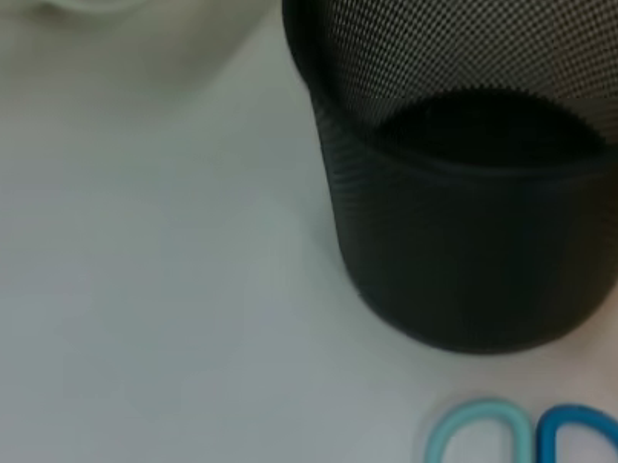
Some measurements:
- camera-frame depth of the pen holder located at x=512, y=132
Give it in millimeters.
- 263 mm
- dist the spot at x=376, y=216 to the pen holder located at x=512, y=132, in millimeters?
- 84 mm
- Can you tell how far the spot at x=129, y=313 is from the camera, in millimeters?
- 261 mm
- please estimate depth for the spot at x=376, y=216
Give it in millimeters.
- 195 mm
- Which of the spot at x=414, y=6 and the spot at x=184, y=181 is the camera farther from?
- the spot at x=184, y=181
